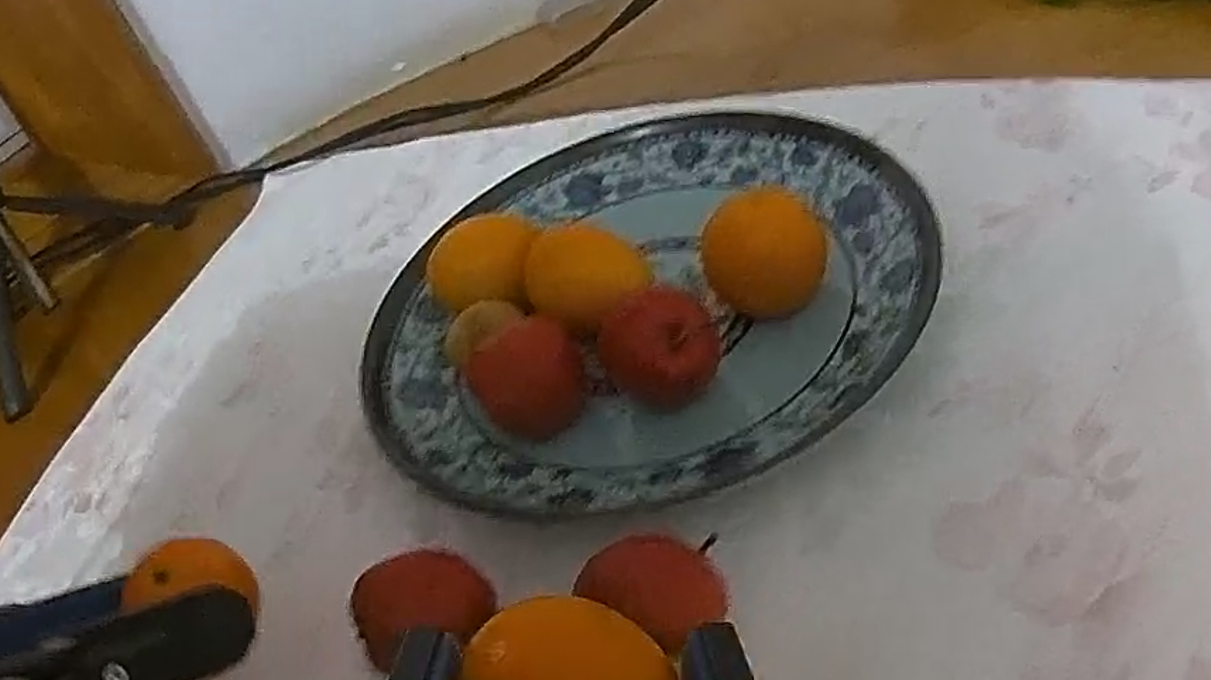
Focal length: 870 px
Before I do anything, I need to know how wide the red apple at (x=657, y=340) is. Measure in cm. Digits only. 3.1
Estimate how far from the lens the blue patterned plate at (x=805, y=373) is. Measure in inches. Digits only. 8.6
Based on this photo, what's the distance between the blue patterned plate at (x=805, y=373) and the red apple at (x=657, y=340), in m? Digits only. 0.040
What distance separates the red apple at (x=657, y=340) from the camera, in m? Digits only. 0.212
